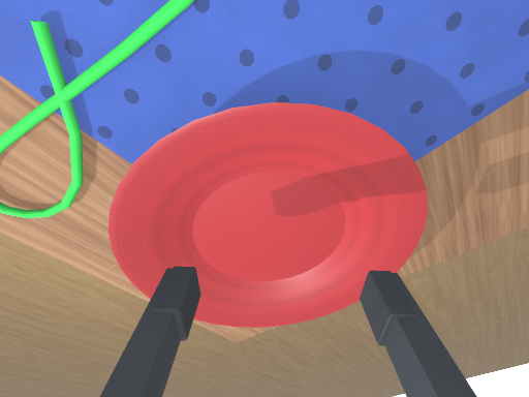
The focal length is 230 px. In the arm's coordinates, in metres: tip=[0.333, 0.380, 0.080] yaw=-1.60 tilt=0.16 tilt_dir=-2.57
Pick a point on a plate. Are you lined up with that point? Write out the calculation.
Plate: at (270, 212)
Spot straight below the gripper: (272, 226)
Offset right in the picture ≈ -0.001 m
Offset up in the picture ≈ 0.011 m
Picture right, in the arm's axes = (cos(yaw), sin(yaw)) = (cos(-1.60), sin(-1.60)) = (-0.029, -1.000)
Picture up, in the arm's axes = (-sin(yaw), cos(yaw)) = (1.000, -0.029)
Move = offset right × picture right + offset up × picture up = -0.001 × (-0.029, -1.000) + 0.011 × (1.000, -0.029) = (0.011, 0.001) m
New position = tip + move = (0.333, 0.380) + (0.011, 0.001) = (0.344, 0.381) m
Length of the move = √(0.011² + 0.001²) = 0.011 m
Lined up (within 0.02 m)? 0.011 < 0.02, so yes
